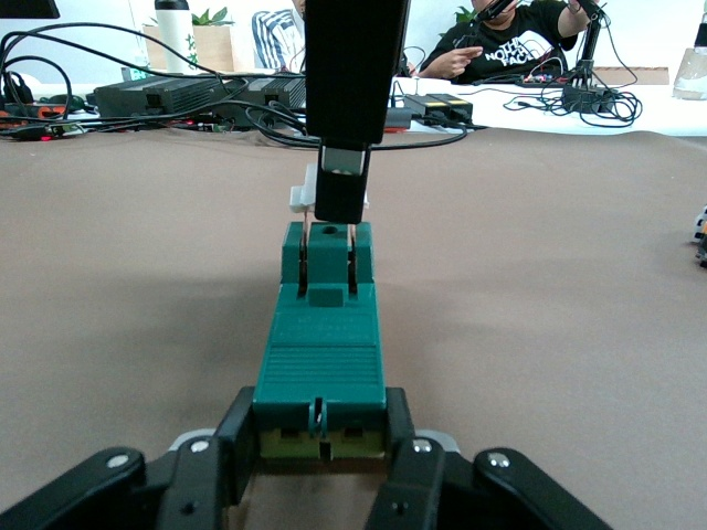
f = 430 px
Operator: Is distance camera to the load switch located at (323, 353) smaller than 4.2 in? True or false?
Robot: false
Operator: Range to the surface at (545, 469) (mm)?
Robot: 148 mm
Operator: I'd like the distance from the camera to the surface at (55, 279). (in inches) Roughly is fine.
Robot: 10 in
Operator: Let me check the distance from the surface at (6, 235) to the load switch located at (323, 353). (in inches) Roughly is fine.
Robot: 12 in
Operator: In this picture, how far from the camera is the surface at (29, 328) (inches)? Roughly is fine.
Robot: 9 in
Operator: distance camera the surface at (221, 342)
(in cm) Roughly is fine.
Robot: 21 cm
